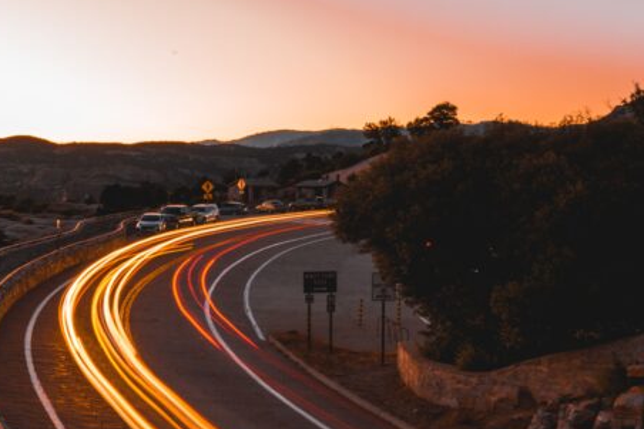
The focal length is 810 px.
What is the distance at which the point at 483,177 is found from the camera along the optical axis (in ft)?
80.9

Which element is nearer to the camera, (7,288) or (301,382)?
(301,382)

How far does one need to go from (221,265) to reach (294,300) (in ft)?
34.2

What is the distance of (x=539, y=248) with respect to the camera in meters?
22.1

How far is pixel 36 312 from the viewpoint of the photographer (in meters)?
36.1

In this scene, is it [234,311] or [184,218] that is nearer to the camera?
[234,311]

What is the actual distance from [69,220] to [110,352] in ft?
167

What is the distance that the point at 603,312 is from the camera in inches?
826

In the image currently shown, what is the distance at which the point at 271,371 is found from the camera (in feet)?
93.9

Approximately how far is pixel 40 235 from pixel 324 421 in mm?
49519

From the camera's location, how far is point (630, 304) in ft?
69.2

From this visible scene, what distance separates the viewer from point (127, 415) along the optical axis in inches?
847

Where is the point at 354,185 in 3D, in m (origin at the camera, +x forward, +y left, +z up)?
(27.20, -0.99, 0.91)

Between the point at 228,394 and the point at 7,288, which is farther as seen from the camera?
the point at 7,288

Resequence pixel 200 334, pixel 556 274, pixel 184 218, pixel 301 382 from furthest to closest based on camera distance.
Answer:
pixel 184 218
pixel 200 334
pixel 301 382
pixel 556 274

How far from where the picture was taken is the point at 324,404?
24588 millimetres

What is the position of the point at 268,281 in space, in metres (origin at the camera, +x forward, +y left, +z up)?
(48.88, 3.32, -4.11)

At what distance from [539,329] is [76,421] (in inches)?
490

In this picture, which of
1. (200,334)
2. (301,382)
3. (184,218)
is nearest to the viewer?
(301,382)

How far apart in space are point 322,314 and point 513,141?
1870 cm

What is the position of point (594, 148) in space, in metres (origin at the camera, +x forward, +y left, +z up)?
(22.91, -7.21, 1.70)

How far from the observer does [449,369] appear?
24130 mm

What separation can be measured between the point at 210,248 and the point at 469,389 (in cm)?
3869
